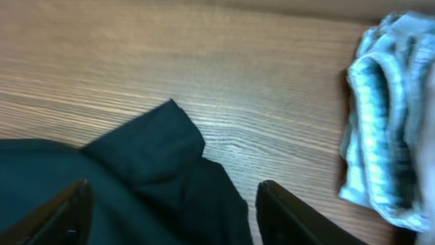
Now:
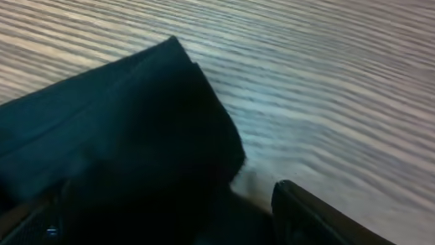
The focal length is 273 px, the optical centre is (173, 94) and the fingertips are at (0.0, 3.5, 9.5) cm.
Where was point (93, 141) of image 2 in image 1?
[141, 146]
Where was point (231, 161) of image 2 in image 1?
[200, 148]
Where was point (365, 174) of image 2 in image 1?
[259, 145]
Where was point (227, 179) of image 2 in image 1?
[200, 155]
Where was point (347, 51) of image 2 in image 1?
[245, 96]
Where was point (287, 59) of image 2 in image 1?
[220, 102]
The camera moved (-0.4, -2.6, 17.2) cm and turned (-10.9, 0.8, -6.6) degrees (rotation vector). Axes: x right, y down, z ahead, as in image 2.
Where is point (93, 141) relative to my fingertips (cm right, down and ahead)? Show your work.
In image 1: (141, 146)
Lens distortion: small
Corrected for the turn = (141, 146) rotated by (10.9, -0.8, 6.6) degrees = (135, 89)
Disparity in y = 89 - 141 = -52 px
Pixels from centre = 89 - 94 = -5 px
Depth = (focal length * move down - pixels from centre * move ahead) / disparity = (273 * (-2.6) - (-5) * 17.2) / (-52) = (-709.8 - (-86)) / (-52) = -623.8 / (-52) = 12.0 cm
Right of the camera = (x - centre x) * depth / focal length = (93 - 173) * 12.0 / 273 = -3.5 cm
Down from the camera = (y - centre y) * depth / focal length = (141 - 94) * 12.0 / 273 = 2.1 cm
From the fingertips = (right, down, depth) - fingertips = (-3.5, 2.1, 12.0) - (0.0, 3.5, 9.5) = (-3.5, -1.4, 2.5) cm
If I closed now, would that point be between the fingertips? no
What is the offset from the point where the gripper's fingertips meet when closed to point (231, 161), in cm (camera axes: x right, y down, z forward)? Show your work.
In image 1: (200, 148)
Lens distortion: small
Corrected for the turn = (200, 148) rotated by (10.9, -0.8, 6.6) degrees = (192, 98)
Disparity in y = 98 - 161 = -63 px
Pixels from centre = 98 - 94 = 4 px
Depth = (focal length * move down - pixels from centre * move ahead) / disparity = (273 * (-2.6) - 4 * 17.2) / (-63) = (-709.8 - 68.8) / (-63) = -778.6 / (-63) = 12.4 cm
Right of the camera = (x - centre x) * depth / focal length = (231 - 173) * 12.4 / 273 = 2.6 cm
Down from the camera = (y - centre y) * depth / focal length = (161 - 94) * 12.4 / 273 = 3.0 cm
From the fingertips = (right, down, depth) - fingertips = (2.6, 3.0, 12.4) - (0.0, 3.5, 9.5) = (2.6, -0.5, 2.9) cm
If I closed now, would that point be between the fingertips? no
